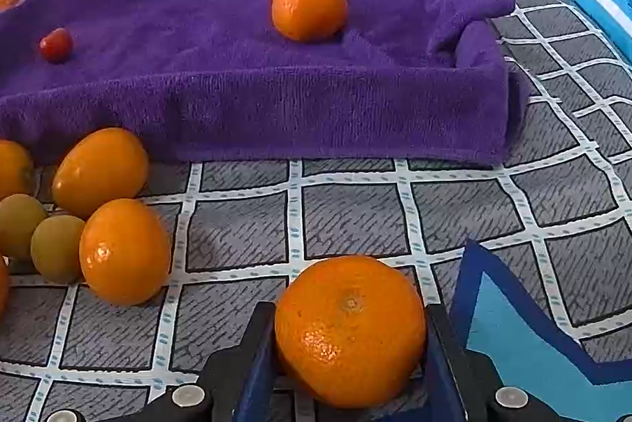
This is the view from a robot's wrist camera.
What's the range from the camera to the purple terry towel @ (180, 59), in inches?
8.7 in.
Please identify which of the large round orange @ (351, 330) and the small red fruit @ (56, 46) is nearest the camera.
The large round orange.
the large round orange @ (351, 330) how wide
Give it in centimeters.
3.6 cm.
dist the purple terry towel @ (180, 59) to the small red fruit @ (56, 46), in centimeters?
9.9 cm.
